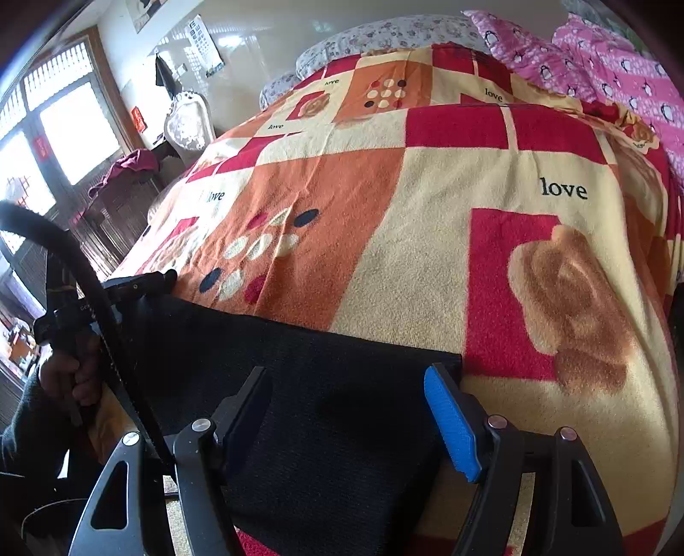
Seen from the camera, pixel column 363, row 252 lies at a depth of 21 cm.
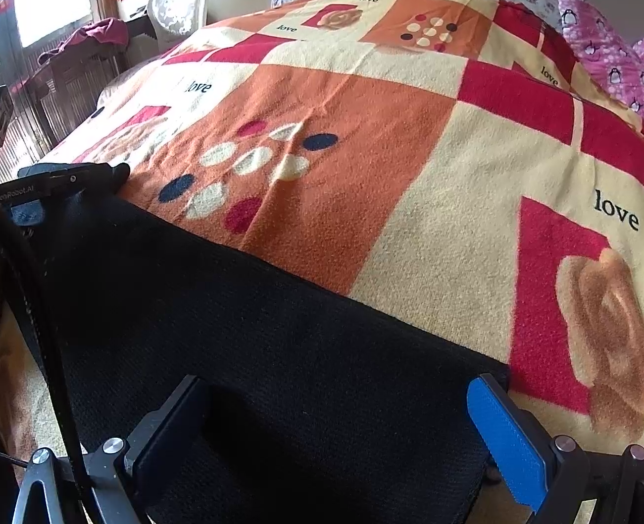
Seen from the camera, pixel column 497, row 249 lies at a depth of 16 cm.
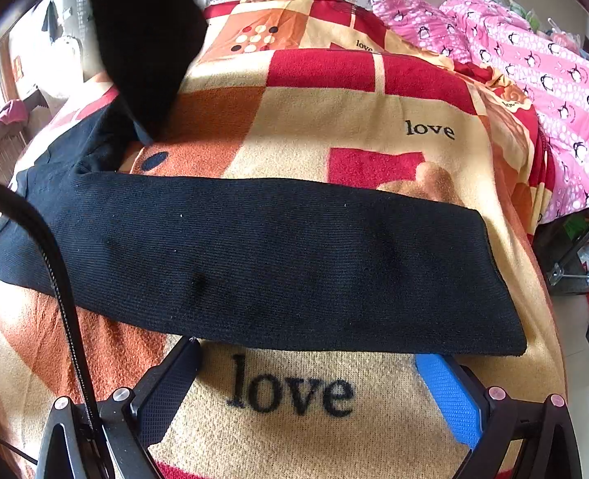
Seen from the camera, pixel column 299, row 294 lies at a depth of 10 cm.
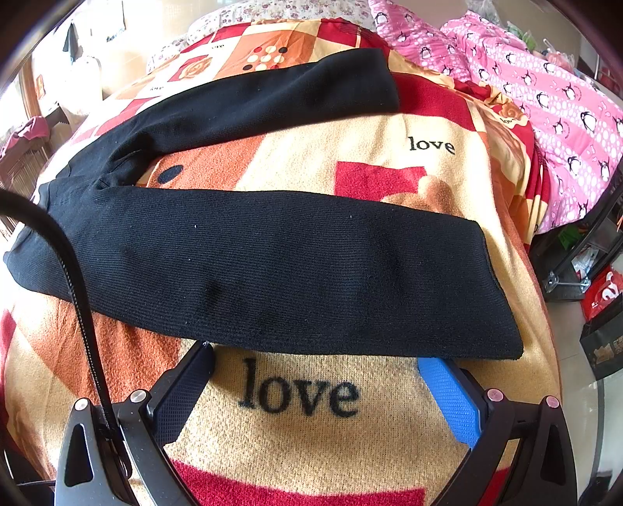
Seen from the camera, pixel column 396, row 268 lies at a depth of 11 cm.
